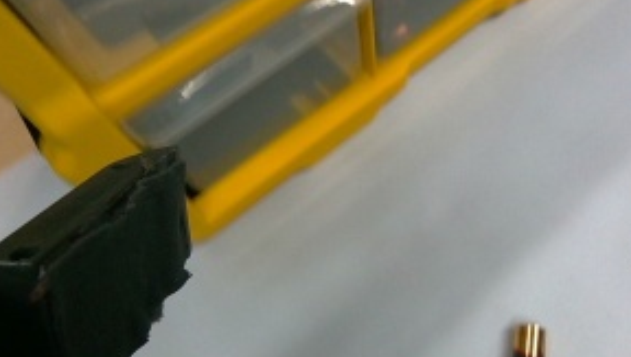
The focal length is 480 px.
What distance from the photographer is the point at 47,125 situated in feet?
0.502

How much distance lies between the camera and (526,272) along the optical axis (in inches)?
9.26

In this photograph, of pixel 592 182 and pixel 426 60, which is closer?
pixel 592 182

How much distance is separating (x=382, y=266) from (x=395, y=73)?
10.9 centimetres

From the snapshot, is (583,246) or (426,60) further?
(426,60)

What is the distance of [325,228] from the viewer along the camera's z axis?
261mm

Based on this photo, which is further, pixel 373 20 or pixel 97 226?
pixel 373 20

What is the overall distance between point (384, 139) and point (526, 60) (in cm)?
10.8

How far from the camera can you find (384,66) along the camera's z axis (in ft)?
0.883

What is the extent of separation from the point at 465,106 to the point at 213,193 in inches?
6.07

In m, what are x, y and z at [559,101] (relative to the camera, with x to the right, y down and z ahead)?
(0.149, -0.046, 0.272)

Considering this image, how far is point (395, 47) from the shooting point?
266 mm

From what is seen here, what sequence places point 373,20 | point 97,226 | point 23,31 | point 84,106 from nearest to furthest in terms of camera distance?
point 97,226 < point 23,31 < point 84,106 < point 373,20

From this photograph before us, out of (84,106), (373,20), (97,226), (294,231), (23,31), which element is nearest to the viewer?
(97,226)

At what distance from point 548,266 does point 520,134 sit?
3.07 inches

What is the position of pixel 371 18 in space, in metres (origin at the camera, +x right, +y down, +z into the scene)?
(0.028, -0.079, 0.229)

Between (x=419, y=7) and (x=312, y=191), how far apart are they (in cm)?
11.9

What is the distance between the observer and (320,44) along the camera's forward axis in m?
0.222

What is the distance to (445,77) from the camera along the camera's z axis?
0.290 m

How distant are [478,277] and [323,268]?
0.263 ft

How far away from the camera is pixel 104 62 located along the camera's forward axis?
159 mm

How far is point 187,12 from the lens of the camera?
0.541ft

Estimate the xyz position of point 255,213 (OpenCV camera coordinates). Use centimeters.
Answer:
(-3.2, 1.9, 27.0)
